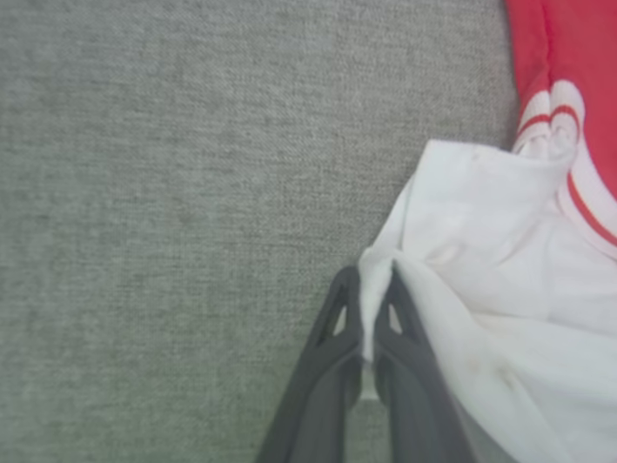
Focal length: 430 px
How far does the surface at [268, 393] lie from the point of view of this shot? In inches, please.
4.3 inches
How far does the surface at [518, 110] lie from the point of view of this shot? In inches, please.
5.2 inches
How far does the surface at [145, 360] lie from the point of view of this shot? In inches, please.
4.3 inches
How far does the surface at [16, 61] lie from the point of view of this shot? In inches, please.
4.7 inches
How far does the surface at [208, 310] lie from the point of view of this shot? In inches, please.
4.4 inches
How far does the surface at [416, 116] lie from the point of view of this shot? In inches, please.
5.0 inches
